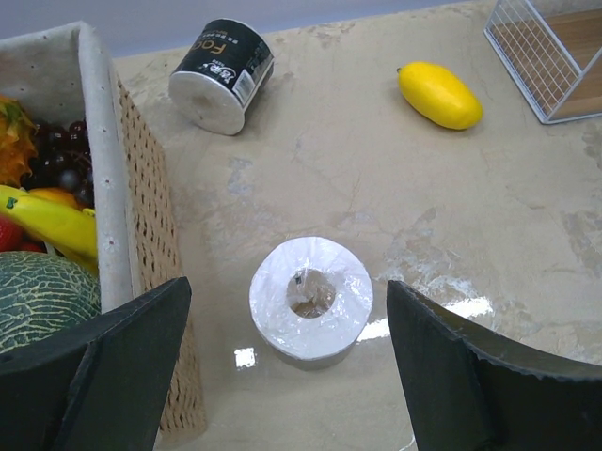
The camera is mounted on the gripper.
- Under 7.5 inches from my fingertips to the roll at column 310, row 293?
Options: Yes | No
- Yes
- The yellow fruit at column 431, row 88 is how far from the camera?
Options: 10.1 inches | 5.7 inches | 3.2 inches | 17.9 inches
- 17.9 inches
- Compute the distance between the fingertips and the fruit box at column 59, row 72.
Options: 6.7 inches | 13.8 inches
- 13.8 inches
